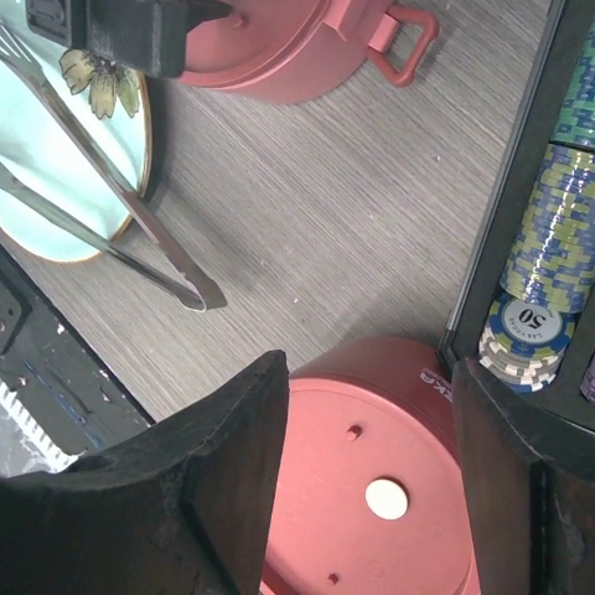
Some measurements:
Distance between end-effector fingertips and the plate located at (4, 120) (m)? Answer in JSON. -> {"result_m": 0.423}
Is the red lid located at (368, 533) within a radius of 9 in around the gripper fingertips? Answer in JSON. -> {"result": true}
